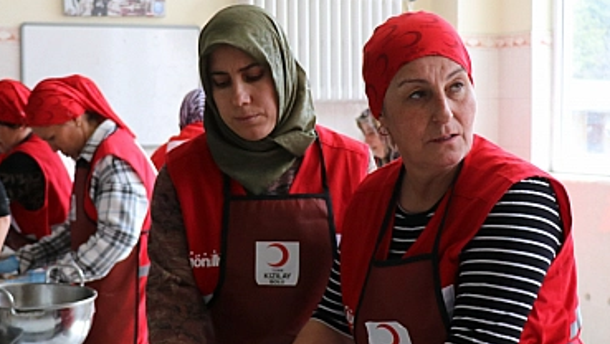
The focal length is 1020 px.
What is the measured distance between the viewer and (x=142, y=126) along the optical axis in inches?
233

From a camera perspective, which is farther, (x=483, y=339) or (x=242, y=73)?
(x=242, y=73)

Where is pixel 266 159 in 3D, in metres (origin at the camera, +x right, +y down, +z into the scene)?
(-0.08, -0.03, 2.15)

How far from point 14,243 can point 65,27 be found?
175 centimetres

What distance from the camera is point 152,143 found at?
19.5 ft

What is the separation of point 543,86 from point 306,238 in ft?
15.1

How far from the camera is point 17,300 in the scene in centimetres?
248

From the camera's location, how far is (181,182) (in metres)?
2.17

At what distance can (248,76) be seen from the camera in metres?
2.12

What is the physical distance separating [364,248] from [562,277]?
1.18 feet

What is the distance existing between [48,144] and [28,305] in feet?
5.26

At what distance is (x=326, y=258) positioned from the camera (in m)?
2.15

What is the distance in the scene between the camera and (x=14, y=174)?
4239 millimetres

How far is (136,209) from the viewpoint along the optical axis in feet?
10.9

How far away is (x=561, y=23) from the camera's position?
21.0 feet

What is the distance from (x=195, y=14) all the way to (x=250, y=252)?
13.4 feet

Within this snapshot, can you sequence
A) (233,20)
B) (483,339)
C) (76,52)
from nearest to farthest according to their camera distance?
(483,339) → (233,20) → (76,52)

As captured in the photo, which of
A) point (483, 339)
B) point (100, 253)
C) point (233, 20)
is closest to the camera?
point (483, 339)

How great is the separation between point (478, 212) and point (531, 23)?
4876mm

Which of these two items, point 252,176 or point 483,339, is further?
point 252,176

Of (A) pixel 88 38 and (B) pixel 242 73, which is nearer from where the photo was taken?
(B) pixel 242 73

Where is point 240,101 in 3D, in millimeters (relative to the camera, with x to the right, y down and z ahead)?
(-133, -144, 2094)

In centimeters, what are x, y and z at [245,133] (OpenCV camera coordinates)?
(-12, -8, 211)
